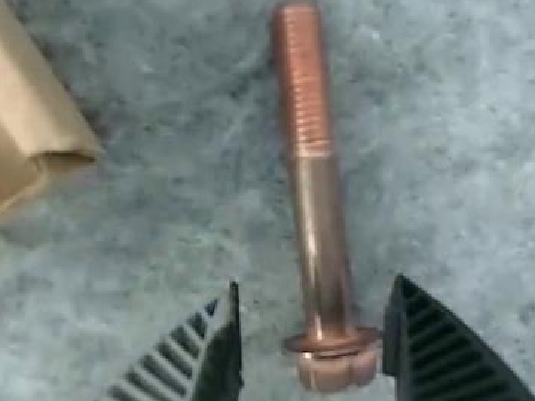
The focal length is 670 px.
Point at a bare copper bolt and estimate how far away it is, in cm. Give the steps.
Position in the image: (335, 351)
Opposite edges: (320, 23), (334, 391)
Span in the image = √((334 - 320)² + (391 - 23)²) = 368 px
True span ≈ 7.1 cm
Depth = focal length × true span / span in the image = 670 × 7.1 / 368 = 12.9 cm
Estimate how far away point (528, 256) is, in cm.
13.8
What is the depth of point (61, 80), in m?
0.13
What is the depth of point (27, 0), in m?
0.13
